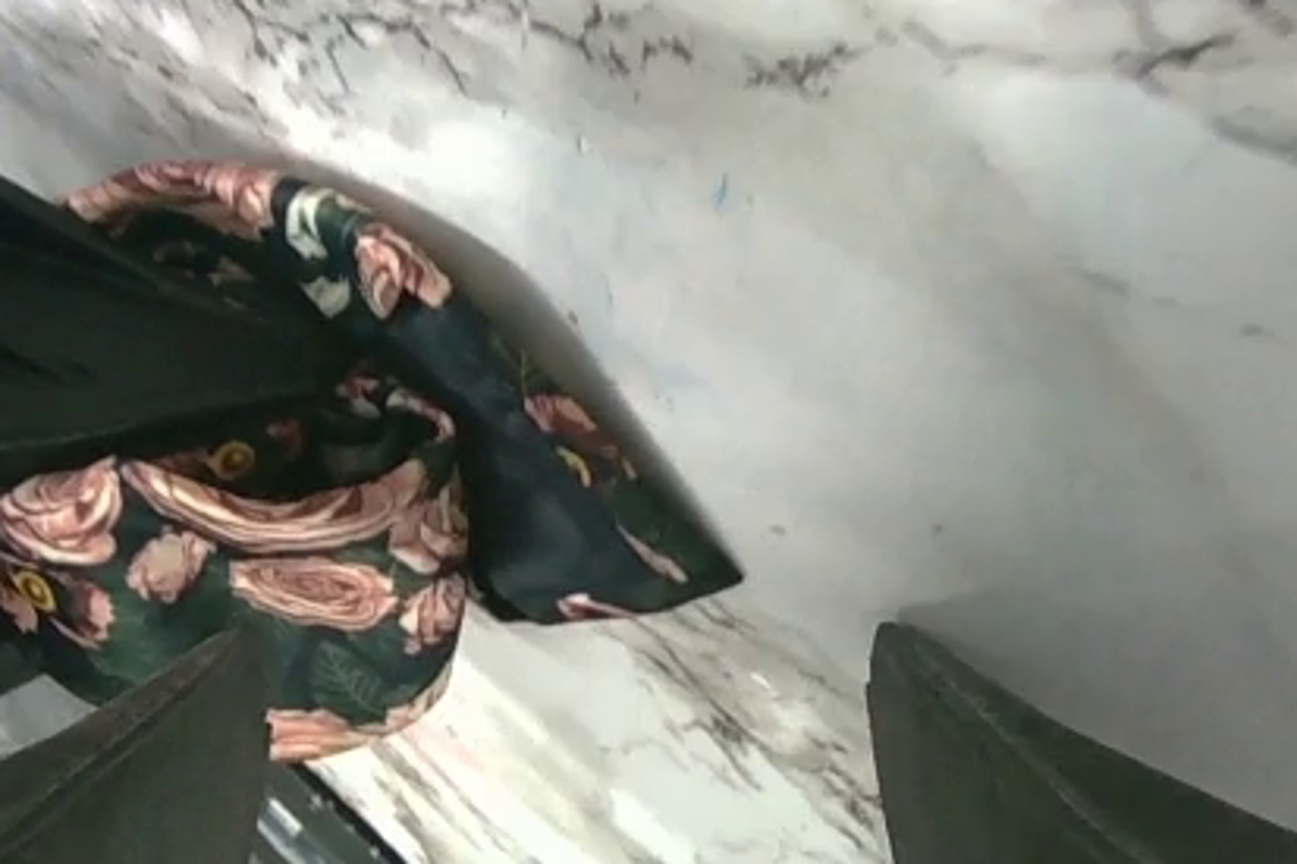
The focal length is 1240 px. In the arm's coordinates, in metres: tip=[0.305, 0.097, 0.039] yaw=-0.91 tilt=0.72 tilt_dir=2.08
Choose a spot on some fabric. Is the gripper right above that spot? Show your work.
Fabric: at (334, 526)
Going straight down, the gripper lands at: (687, 547)
Gap right in the image ~ -0.039 m
Gap up in the image ~ -0.001 m
Image right, in the arm's axes = (cos(yaw), sin(yaw)) = (cos(-0.91), sin(-0.91)) = (0.614, -0.790)
Image up, in the arm's axes = (-sin(yaw), cos(yaw)) = (0.790, 0.614)
Move = gap right * image right + gap up * image up = -0.039 * (0.614, -0.790) + (-0.001) * (0.790, 0.614) = (-0.025, 0.030) m
New position = tip + move = (0.305, 0.097) + (-0.025, 0.030) = (0.280, 0.127) m
Distance to move = sqrt((-0.025)**2 + 0.030**2) = 0.039 m
Lined up (within 0.02 m)? 0.039 >= 0.02, so no
